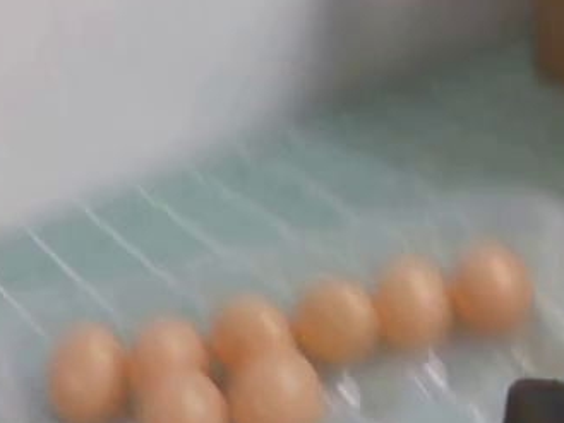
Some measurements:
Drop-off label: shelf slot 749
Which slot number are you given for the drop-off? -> Slot 749
The eggs located at [273, 396]: less than 100 cm from camera? -> Yep.
Is pixel [388, 67] at less than 70 cm from the camera? -> Nope.
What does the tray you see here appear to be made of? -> Clear plastic
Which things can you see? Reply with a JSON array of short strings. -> ["brown eggs", "clear tray", "pale green surface", "whitish area in the background", "brown object at the top right edge", "dark object at the bottom right edge"]
If I'm looking through this camera, how far away is pixel [117, 324]? -> 57.5 cm.
Which is closer: pixel [390, 235], pixel [42, 137]? -> Pixel [390, 235].
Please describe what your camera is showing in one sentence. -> A blurry close view shows several brown eggs sitting in a see-through tray on a pale green surface, with a whitish area behind and a dark object at the lower right edge.
